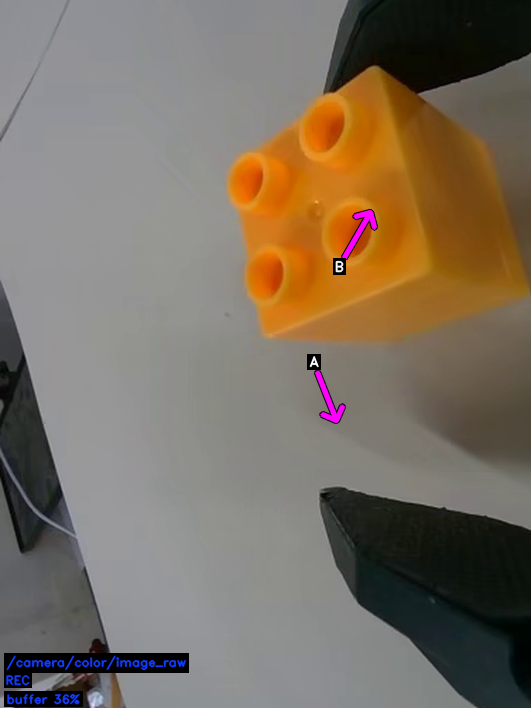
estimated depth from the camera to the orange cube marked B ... 2.9 inches.
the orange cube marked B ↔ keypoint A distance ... 2.3 inches.
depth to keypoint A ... 4.8 inches.
